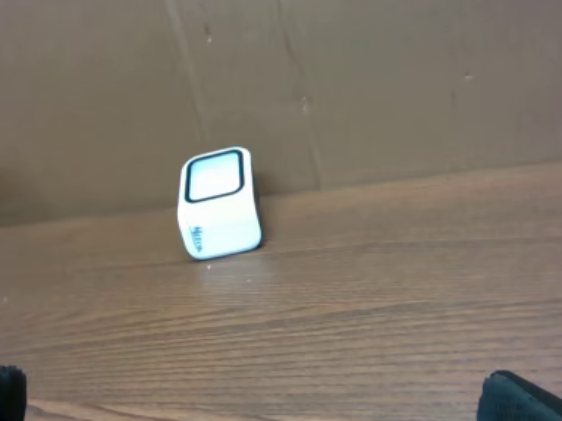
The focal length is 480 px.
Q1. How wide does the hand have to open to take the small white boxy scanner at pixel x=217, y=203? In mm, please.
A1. approx. 91 millimeters

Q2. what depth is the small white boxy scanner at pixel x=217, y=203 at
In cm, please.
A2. approx. 53.4 centimeters

